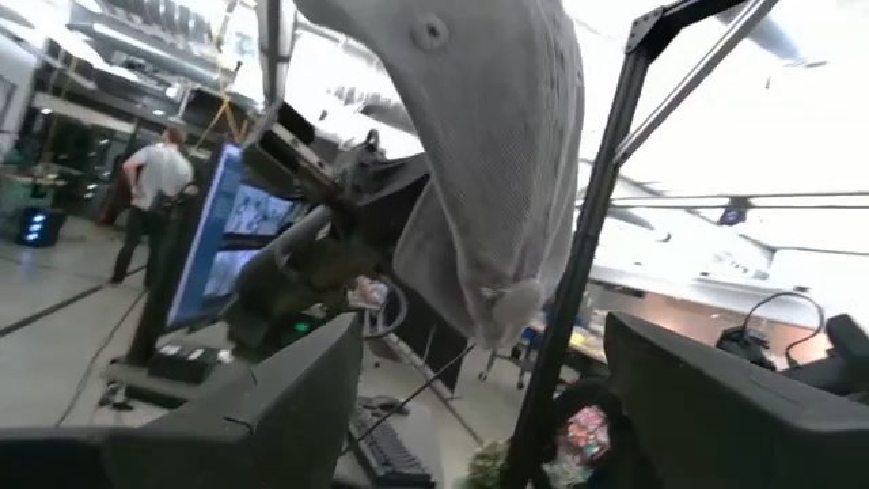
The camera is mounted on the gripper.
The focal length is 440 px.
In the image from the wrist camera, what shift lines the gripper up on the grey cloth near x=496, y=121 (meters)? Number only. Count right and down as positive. [0.005, -0.047]
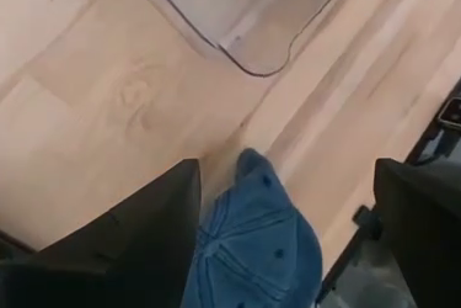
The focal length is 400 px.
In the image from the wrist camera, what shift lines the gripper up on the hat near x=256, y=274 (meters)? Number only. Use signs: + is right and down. [-0.002, 0.204]
